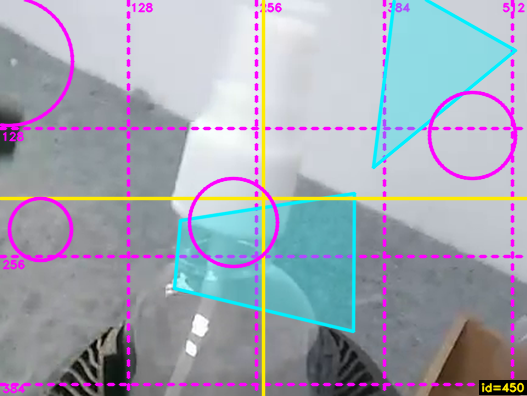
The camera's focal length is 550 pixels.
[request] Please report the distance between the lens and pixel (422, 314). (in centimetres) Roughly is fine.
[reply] About 40cm
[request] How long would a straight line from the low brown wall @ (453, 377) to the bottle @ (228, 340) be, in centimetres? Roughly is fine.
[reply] About 28cm
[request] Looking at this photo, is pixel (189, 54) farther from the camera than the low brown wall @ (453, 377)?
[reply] Yep
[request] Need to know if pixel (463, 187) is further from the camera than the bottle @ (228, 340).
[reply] Yep
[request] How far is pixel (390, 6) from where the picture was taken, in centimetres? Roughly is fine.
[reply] About 43cm
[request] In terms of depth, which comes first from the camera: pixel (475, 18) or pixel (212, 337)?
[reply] Pixel (212, 337)
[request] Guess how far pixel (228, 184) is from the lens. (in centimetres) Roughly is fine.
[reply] About 9cm
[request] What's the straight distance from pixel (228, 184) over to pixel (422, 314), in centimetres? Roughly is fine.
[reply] About 34cm
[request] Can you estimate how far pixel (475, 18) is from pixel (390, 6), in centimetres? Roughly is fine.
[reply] About 6cm
